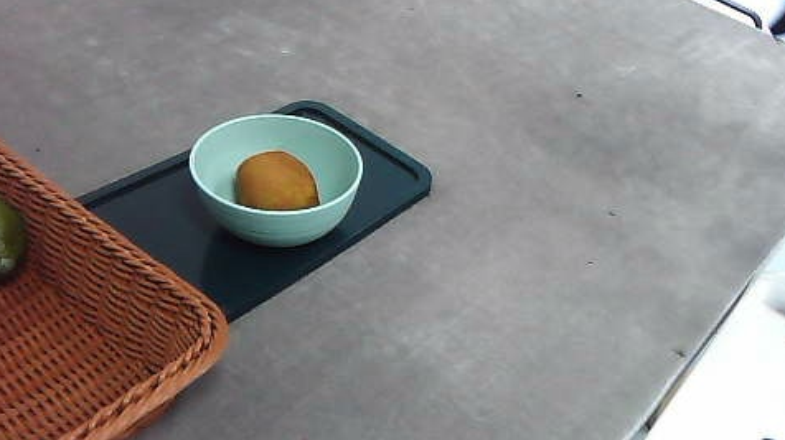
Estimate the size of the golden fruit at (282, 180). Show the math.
Actual size ≈ 5.7 cm
Edges: (235, 180), (314, 180)
Size in the image = 314 − 235 = 79 px
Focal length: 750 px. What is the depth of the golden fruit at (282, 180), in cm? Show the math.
Distance = focal length × actual size ÷ size in the image = 750 × 5.7 ÷ 79 = 54.1 cm
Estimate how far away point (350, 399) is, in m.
0.477
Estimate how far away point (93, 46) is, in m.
0.710
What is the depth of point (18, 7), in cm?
73.8
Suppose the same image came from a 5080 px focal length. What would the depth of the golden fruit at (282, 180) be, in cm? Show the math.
Distance = focal length × actual size ÷ size in the image = 5080 × 5.7 ÷ 79 = 366.5 cm
